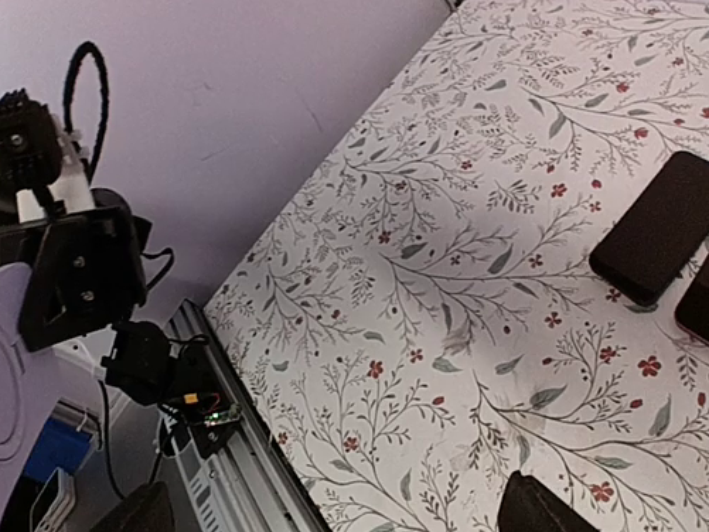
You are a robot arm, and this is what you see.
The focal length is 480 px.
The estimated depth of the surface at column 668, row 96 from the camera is forty centimetres.
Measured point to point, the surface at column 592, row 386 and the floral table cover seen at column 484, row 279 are fifteen centimetres apart.
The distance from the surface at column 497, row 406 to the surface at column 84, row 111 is sixty-four centimetres.
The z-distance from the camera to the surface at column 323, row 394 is forty-nine centimetres.
